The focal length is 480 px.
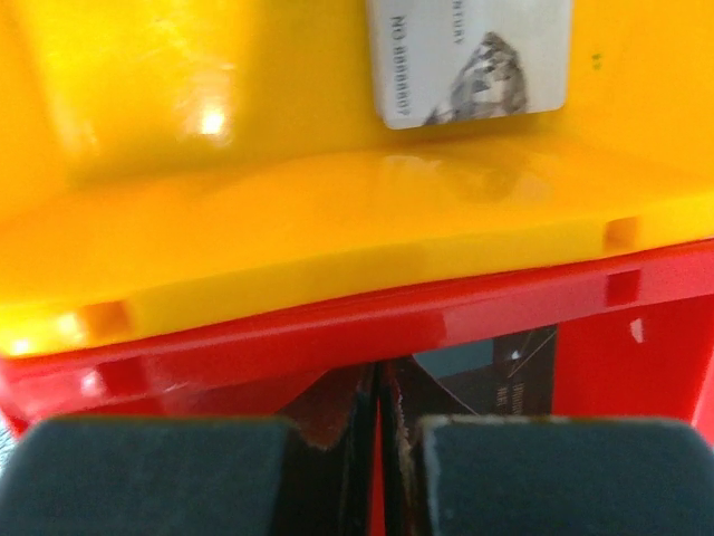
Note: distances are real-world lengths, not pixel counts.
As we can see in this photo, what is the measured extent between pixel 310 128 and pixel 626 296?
3.75 inches

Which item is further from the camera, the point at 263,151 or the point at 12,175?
the point at 263,151

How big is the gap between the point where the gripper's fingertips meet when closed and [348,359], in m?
0.064

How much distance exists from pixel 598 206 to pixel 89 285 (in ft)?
0.289

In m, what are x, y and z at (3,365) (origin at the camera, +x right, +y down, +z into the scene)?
(-0.055, 0.015, 0.078)

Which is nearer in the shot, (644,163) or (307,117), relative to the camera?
(644,163)

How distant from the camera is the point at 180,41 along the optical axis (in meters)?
0.129

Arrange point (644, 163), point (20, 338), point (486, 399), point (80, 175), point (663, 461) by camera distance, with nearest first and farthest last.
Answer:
point (663, 461)
point (20, 338)
point (644, 163)
point (80, 175)
point (486, 399)

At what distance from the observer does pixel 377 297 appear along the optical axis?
85 millimetres

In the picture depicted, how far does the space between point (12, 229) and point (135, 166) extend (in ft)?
0.130

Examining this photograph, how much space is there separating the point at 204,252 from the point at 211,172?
0.200ft

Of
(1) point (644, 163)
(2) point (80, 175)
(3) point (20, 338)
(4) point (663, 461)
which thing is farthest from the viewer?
(2) point (80, 175)

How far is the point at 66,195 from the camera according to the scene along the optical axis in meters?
0.131

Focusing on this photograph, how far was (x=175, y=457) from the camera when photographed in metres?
0.033

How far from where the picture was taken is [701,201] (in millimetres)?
86

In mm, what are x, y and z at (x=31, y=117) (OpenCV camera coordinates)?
(-81, -37, 123)

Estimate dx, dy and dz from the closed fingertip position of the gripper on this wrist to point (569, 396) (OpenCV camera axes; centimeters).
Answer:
(6.7, 2.5, 1.5)

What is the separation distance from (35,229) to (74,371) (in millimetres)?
44

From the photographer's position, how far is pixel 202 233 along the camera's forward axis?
94 mm

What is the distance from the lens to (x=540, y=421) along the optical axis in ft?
0.110

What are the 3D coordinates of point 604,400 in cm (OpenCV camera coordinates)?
(7.6, 4.1, 14.4)

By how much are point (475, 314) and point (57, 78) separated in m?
0.122

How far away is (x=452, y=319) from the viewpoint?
0.279 feet

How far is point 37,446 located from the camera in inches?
1.35

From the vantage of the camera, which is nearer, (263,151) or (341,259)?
(341,259)

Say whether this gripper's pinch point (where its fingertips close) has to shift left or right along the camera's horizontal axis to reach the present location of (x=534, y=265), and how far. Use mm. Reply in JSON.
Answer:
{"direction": "right", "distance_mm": 26}

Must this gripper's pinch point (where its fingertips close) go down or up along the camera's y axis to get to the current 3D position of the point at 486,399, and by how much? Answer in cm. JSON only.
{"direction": "down", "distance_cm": 2.6}
